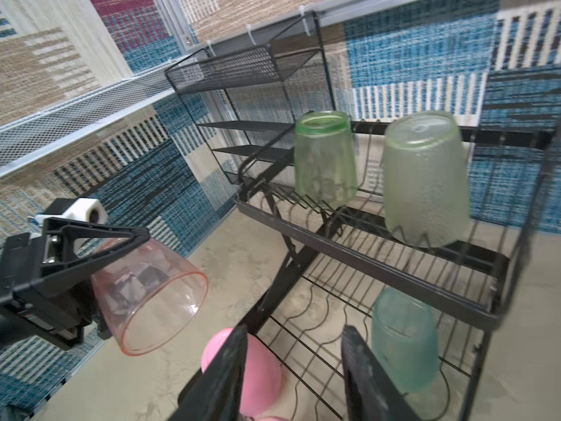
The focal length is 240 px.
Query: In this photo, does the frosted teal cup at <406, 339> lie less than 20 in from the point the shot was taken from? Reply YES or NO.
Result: YES
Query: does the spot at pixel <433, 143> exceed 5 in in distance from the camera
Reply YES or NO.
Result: YES
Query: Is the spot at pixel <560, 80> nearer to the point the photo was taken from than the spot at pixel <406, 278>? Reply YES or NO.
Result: NO
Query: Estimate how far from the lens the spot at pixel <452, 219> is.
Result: 8 in
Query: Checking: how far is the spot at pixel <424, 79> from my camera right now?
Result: 15 in
